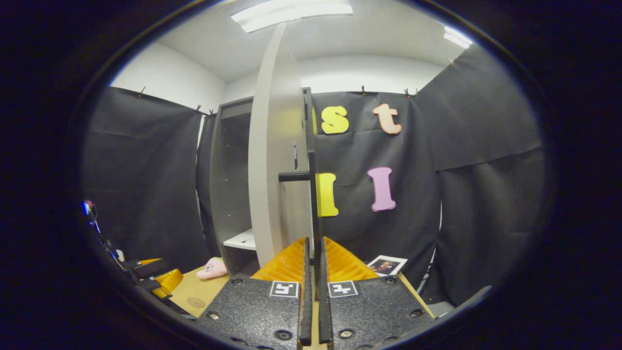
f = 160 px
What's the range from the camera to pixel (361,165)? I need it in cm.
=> Its depth is about 88.9 cm.
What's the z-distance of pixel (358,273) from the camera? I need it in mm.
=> Looks like 73 mm.
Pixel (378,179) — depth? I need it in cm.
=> Roughly 84.6 cm from the viewpoint.
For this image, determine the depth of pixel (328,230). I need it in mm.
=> Its depth is about 874 mm.
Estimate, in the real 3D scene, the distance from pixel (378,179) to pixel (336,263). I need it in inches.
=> Around 33.3 in, point to point.
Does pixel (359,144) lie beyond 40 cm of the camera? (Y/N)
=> Y
